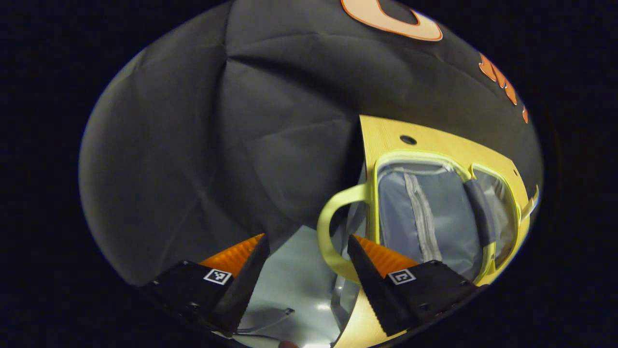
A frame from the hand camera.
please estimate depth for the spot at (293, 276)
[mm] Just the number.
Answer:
583
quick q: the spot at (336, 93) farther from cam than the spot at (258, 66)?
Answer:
yep
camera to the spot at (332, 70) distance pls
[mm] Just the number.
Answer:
268
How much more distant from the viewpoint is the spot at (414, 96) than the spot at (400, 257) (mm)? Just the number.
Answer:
185
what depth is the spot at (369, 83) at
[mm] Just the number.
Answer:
284
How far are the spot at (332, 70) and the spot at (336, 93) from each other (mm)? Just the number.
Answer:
74
